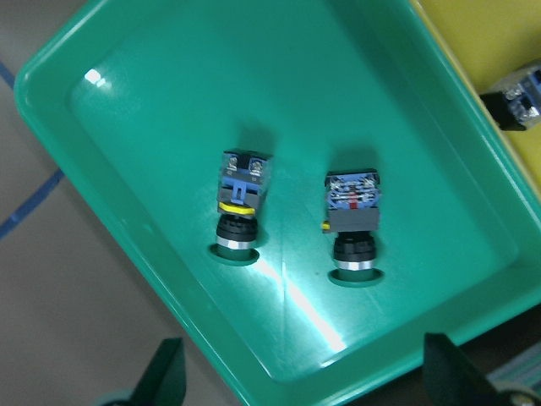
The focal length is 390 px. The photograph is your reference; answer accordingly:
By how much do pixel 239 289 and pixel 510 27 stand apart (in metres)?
0.26

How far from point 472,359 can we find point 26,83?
0.37m

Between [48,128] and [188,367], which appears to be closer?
[48,128]

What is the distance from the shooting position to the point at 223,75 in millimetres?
278

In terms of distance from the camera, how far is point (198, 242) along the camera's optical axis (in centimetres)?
30.6

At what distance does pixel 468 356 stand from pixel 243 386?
0.17 m

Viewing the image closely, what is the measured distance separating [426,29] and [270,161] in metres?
0.12

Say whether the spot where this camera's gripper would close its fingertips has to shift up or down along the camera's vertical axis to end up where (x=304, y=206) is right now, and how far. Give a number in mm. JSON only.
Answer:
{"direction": "up", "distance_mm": 55}

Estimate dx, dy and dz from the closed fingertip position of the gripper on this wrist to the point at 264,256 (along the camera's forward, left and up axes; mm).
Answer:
(142, 18, 17)

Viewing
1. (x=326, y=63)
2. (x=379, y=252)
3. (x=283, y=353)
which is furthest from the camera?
(x=283, y=353)

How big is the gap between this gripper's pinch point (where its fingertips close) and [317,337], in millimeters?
159

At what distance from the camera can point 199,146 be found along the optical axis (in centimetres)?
29.1

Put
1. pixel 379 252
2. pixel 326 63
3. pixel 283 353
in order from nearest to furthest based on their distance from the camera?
pixel 326 63 < pixel 379 252 < pixel 283 353

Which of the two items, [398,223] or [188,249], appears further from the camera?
[188,249]

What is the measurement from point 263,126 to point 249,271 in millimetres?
112

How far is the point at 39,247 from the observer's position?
322 millimetres

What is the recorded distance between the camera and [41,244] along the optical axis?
0.32m

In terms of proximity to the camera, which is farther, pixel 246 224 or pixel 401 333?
pixel 401 333

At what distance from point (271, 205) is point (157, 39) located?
144mm

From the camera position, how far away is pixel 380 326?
0.30m

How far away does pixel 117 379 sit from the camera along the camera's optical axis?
339 mm

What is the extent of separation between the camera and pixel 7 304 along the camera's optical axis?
336 millimetres

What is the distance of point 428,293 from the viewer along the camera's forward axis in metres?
0.29

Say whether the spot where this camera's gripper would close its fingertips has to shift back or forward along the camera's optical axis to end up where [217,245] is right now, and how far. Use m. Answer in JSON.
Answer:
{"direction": "forward", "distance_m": 0.118}

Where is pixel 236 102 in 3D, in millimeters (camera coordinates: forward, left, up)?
(281, 26, 72)

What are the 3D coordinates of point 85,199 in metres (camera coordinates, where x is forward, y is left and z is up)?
(0.285, 0.135, 0.003)

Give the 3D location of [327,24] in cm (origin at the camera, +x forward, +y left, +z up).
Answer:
(26.3, -3.7, 12.0)
